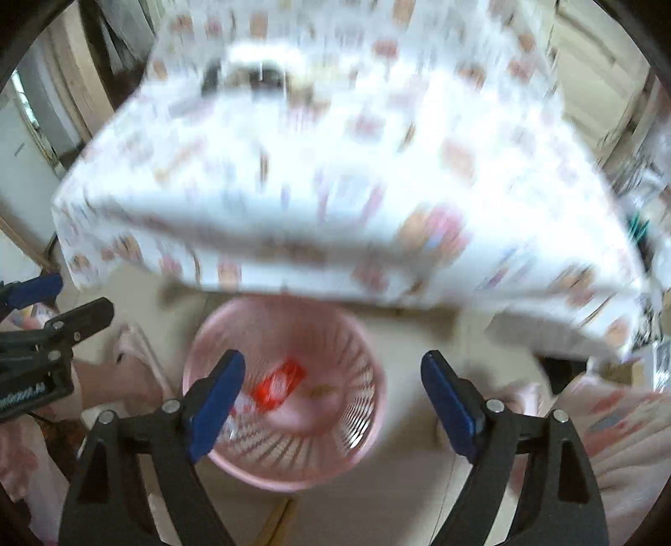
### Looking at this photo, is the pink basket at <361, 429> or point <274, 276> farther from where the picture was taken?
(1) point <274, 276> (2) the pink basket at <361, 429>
2

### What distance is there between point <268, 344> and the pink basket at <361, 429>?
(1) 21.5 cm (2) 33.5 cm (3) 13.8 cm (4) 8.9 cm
1

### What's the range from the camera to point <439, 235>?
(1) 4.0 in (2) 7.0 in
1

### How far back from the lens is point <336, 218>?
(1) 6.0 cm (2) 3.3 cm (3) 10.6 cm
3

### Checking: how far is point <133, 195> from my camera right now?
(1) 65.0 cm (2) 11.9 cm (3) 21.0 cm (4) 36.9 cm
2

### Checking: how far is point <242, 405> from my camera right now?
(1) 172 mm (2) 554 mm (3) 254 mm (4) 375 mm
4

